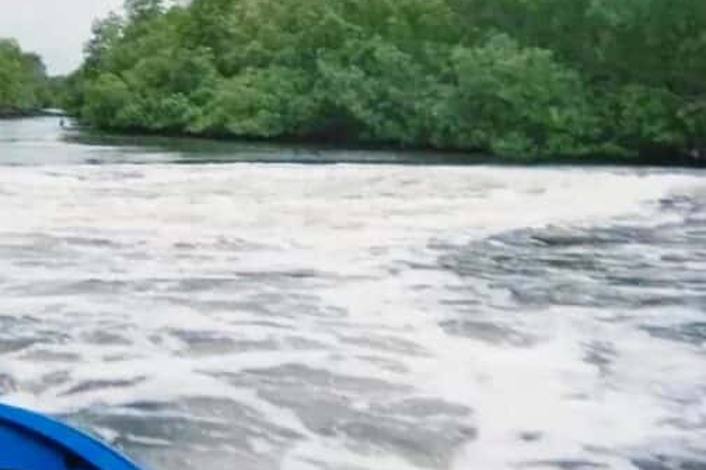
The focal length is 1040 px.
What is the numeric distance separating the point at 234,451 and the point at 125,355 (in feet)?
4.00

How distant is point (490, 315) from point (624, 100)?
18.1m

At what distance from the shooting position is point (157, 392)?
3806 millimetres

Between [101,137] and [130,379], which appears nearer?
[130,379]

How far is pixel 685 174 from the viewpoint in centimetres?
1656

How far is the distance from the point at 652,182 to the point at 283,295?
31.9 ft

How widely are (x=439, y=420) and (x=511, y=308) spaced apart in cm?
202

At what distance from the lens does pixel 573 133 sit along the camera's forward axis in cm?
2267

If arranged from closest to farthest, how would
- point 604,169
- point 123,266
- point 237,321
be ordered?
point 237,321, point 123,266, point 604,169

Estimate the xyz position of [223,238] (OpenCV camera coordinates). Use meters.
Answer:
(-0.99, 0.03, 7.91)

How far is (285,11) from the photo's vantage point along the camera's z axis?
36.9 meters

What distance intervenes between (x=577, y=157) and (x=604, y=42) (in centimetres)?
357

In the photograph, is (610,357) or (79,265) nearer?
(610,357)

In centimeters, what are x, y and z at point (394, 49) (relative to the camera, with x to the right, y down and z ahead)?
(113, -512, 2863)

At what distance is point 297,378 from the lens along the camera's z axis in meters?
4.07

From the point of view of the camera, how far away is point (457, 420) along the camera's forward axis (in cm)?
360

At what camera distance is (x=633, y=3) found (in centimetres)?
2180

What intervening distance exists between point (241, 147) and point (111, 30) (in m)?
27.9

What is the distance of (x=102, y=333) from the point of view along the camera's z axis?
467 cm

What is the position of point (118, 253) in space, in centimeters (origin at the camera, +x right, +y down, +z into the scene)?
(-159, 13, 701)

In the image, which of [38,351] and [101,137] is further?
[101,137]

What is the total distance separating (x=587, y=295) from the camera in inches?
233

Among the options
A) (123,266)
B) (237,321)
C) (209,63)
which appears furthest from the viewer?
(209,63)
